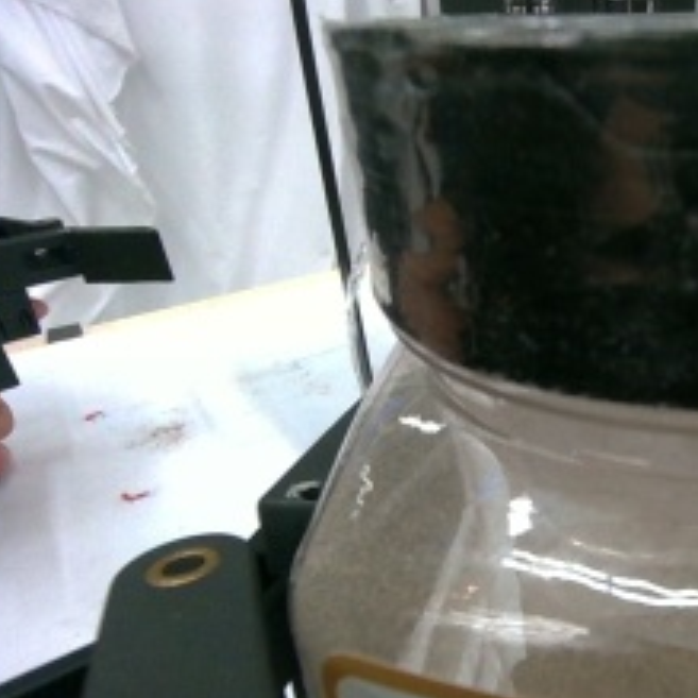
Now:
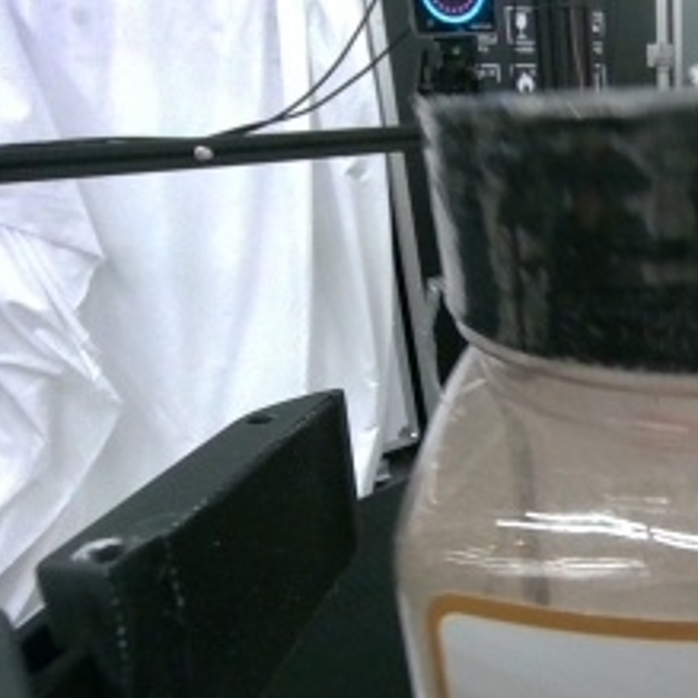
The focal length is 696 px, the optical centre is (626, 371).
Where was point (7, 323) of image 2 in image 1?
[44, 108]
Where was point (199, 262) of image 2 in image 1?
[231, 74]
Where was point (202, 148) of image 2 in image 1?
out of view
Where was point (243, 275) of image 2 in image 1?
[275, 94]
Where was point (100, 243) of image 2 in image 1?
[132, 41]
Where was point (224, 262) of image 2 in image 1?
[257, 78]
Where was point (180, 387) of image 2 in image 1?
[213, 202]
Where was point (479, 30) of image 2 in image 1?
out of view
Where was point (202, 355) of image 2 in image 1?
[234, 172]
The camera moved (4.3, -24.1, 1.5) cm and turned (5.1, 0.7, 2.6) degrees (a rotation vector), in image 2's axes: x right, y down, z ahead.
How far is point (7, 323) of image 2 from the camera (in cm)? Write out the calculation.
Same point in image 1: (44, 108)
Lens distortion: too large to triangulate
Estimated depth ≈ 130.4 cm
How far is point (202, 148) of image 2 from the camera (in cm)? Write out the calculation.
Same point in image 1: out of view, so can't triangulate
Estimated depth ≈ 95.0 cm
